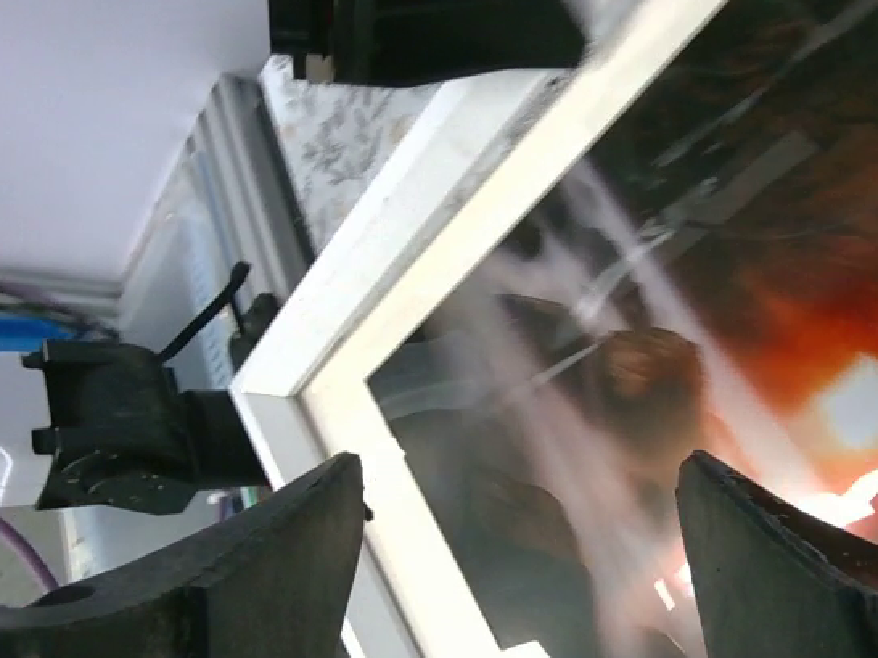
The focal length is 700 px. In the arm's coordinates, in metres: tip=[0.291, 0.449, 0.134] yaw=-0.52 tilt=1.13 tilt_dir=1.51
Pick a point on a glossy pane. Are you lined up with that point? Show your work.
Glossy pane: pixel (608, 390)
Where the gripper would land, going straight down: (746, 451)
Offset right in the picture ≈ -0.050 m
Offset up in the picture ≈ 0.021 m
Picture right, in the arm's axes = (cos(yaw), sin(yaw)) = (cos(-0.52), sin(-0.52)) = (0.868, -0.497)
Picture up, in the arm's axes = (-sin(yaw), cos(yaw)) = (0.497, 0.868)
Move = offset right × picture right + offset up × picture up = -0.050 × (0.868, -0.497) + 0.021 × (0.497, 0.868) = (-0.033, 0.043) m
Goal = tip + move = (0.291, 0.449) + (-0.033, 0.043) = (0.258, 0.492) m
Length of the move = √((-0.033)² + 0.043²) = 0.054 m
Lined up (within 0.02 m)? 0.054 ≥ 0.02, so no
